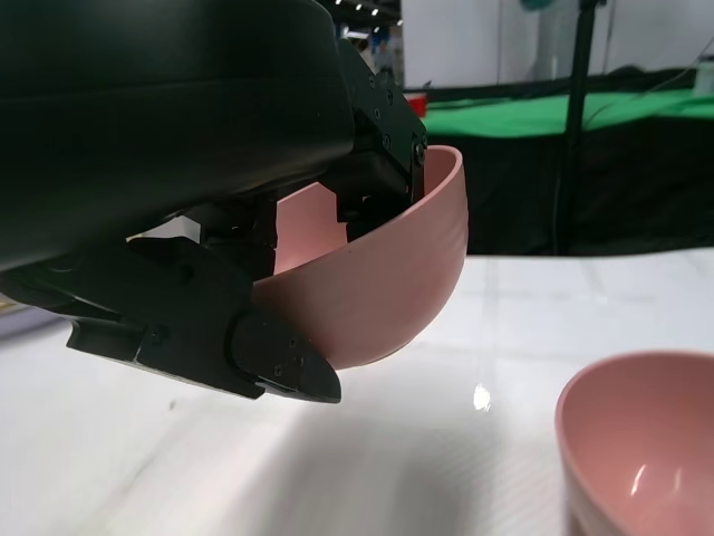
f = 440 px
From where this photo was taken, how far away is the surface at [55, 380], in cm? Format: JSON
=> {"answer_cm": 31.6}
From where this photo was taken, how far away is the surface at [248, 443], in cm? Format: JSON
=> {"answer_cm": 24.3}
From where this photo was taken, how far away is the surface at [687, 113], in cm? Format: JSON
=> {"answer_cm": 64.6}
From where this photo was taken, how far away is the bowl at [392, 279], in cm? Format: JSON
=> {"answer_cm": 12.6}
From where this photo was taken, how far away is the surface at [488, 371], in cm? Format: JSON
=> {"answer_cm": 29.2}
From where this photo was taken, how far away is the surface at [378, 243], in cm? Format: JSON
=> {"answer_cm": 11.9}
